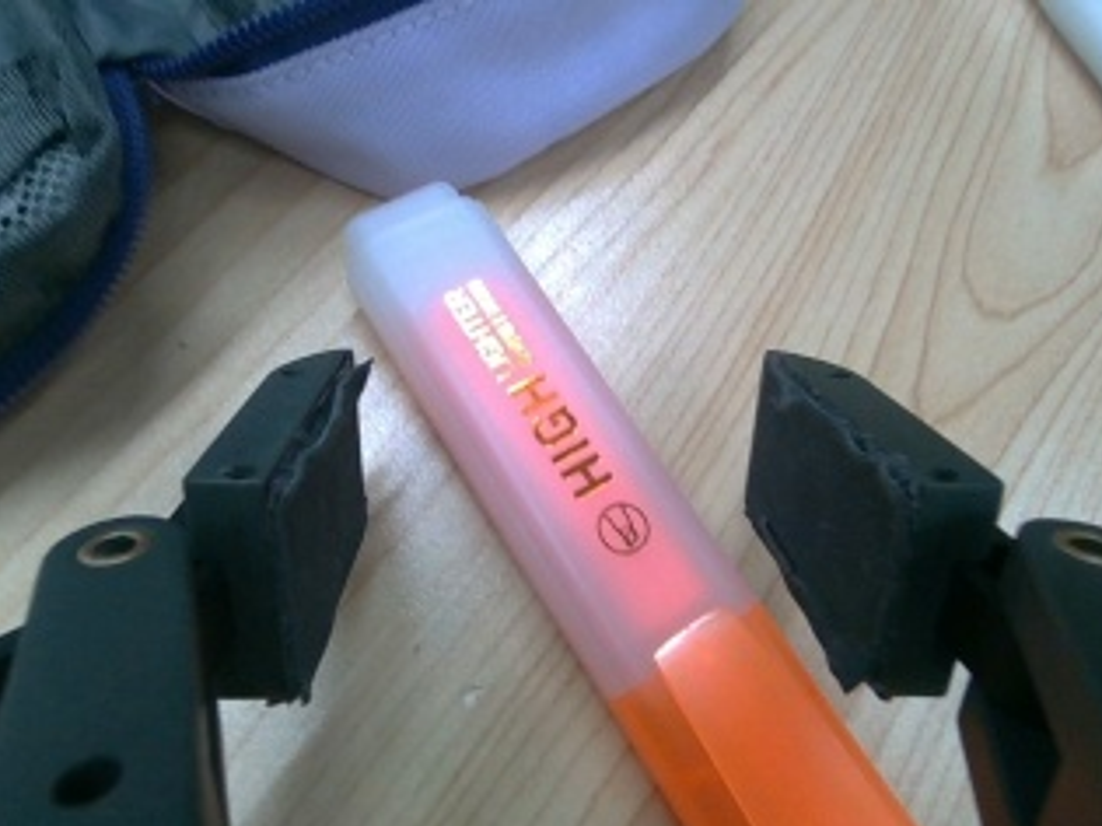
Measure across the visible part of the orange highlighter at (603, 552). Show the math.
Actual size ≈ 2.4 cm
Edges: (540, 596), (684, 497)
Size in pixels = √((684 - 540)² + (596 - 497)²) = 175 px
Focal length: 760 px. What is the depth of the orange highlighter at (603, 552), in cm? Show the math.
Distance = focal length × actual size / size in pixels = 760 × 2.4 / 175 = 10.4 cm
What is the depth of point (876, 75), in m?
0.158
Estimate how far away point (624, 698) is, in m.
0.097
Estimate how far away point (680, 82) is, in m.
0.153
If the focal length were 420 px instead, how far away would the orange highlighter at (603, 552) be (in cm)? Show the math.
Distance = focal length × actual size / size in pixels = 420 × 2.4 / 175 = 5.8 cm
